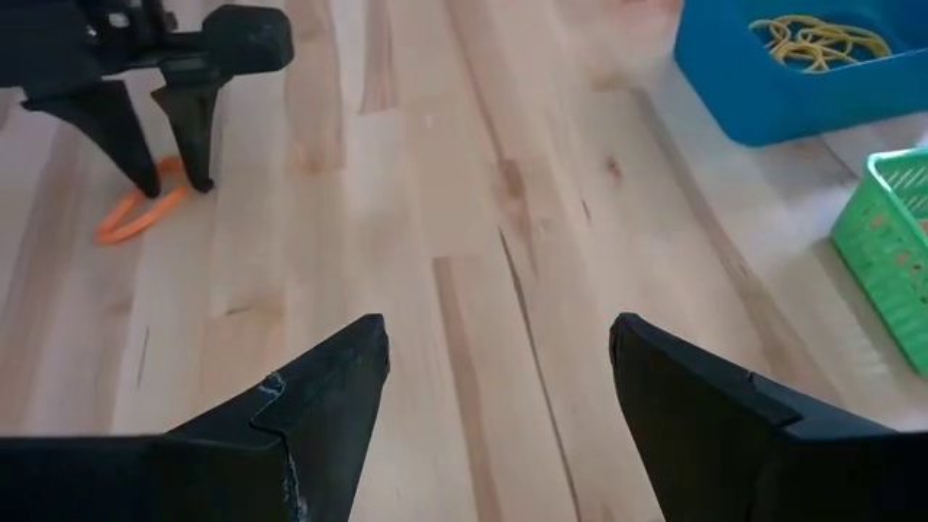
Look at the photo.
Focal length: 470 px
Pulling the blue basket at 775,103 to centre it in the picture: is the trailing edge its right or left side?
Right.
If you stood in front of the camera facing into its lens, which hand would be on the side of the blue basket at 775,103: left or right?
Left.
